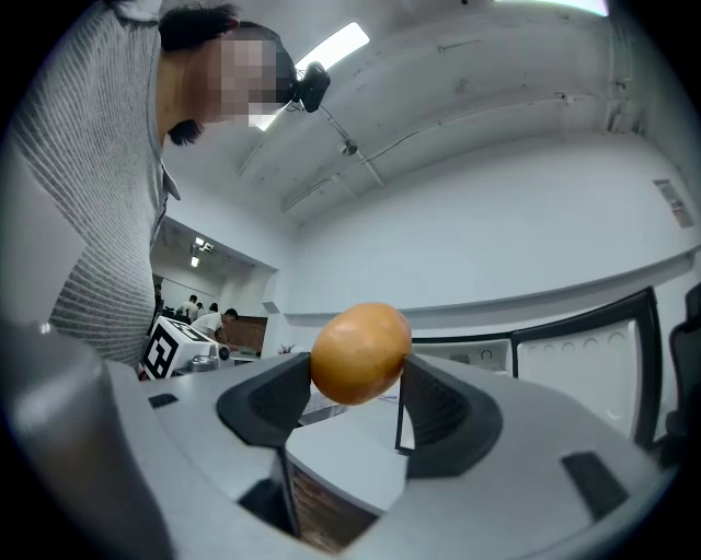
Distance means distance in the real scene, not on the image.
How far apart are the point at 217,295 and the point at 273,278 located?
3433 millimetres

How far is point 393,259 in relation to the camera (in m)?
1.70

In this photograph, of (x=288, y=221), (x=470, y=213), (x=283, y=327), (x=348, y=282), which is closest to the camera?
(x=470, y=213)

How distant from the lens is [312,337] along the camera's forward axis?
2089mm

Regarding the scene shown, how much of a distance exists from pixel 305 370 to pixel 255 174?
132.88 inches

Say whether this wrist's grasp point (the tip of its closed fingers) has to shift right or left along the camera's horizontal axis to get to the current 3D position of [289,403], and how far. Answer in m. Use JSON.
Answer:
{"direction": "left", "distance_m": 0.024}

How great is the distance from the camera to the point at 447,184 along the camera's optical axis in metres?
1.61

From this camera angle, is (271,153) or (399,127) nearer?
(399,127)

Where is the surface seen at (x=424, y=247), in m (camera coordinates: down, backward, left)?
(-0.265, -1.526, -0.691)

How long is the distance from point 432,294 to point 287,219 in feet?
9.70

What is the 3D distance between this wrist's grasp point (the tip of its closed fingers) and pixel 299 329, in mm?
2443

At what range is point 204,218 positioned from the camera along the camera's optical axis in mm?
1824

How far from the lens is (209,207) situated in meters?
1.90

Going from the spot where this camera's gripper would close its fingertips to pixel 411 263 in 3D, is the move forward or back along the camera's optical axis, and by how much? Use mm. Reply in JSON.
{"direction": "forward", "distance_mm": 1450}

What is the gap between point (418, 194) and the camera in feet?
5.96

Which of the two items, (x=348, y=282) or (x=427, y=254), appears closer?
(x=427, y=254)

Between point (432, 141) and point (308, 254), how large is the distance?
2478 mm

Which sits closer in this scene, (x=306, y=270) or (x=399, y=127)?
(x=399, y=127)

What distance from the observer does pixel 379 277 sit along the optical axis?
1.72 metres

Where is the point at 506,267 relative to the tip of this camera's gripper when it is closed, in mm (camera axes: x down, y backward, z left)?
(-111, -907, -1198)

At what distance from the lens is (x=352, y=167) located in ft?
6.86

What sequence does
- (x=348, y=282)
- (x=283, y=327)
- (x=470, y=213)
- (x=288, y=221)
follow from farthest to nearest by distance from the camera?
(x=288, y=221)
(x=283, y=327)
(x=348, y=282)
(x=470, y=213)

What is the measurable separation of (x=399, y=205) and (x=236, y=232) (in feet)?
7.96

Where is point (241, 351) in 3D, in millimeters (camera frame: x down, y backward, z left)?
(1317, -2361, 1913)

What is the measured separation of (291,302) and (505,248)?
2.72m

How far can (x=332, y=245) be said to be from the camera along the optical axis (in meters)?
2.45

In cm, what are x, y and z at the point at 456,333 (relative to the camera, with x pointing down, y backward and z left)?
(48.3, -119.8, -85.0)
